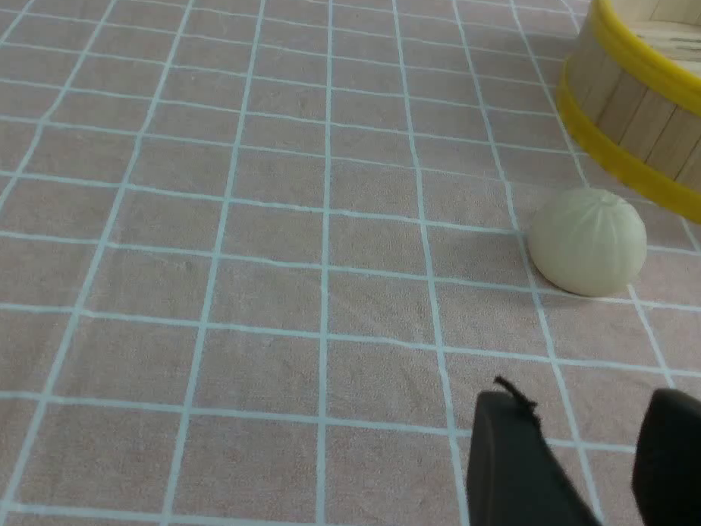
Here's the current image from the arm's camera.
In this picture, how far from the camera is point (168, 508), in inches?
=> 8.3 inches
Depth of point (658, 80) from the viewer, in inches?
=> 14.3 inches
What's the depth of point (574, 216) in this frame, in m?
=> 0.304 meters
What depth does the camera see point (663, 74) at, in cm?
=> 36.2 centimeters
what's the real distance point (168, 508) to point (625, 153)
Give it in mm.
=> 308 millimeters
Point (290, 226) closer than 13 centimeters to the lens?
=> No
